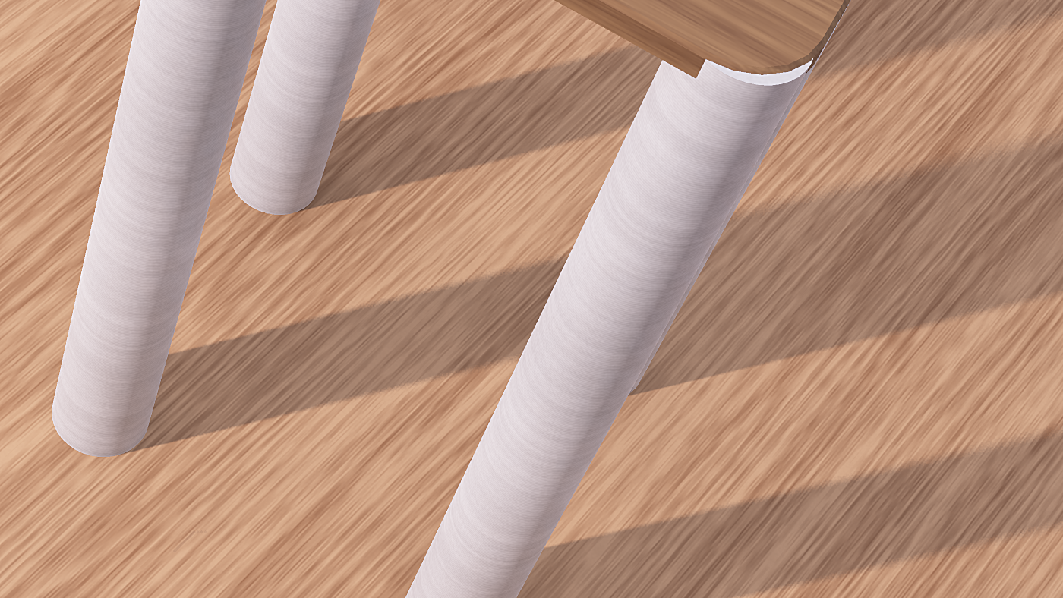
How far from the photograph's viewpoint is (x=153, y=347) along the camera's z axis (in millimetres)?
665

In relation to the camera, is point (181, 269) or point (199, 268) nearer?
point (181, 269)

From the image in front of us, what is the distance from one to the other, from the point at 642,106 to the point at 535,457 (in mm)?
116

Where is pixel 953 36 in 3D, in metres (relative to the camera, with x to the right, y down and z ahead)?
(0.137, -0.086, 0.871)

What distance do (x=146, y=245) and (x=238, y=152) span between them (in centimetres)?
13.2

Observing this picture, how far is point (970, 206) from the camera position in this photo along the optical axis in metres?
0.832

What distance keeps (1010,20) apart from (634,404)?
0.710ft

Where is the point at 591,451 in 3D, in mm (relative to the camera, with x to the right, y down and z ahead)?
(14, 35, 618)

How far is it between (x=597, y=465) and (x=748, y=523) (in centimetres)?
4.5

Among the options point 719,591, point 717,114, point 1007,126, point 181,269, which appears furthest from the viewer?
point 1007,126

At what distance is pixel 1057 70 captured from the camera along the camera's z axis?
0.875 metres

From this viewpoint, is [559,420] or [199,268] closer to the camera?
[559,420]

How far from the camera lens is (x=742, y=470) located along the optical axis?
75.5 centimetres

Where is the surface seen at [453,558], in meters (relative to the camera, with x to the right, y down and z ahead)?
(-0.019, 0.064, 0.663)

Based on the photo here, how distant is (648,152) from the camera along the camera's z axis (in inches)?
20.77

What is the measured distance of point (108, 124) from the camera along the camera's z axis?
0.765 m

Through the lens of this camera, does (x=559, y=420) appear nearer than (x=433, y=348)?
Yes

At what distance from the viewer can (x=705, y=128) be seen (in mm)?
513

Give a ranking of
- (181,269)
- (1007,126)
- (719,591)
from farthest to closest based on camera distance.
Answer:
(1007,126)
(719,591)
(181,269)

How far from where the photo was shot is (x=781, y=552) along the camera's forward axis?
0.743m

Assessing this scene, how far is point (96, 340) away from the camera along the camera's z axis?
66.2 cm

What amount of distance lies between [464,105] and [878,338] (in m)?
0.142

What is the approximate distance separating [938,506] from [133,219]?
0.267m
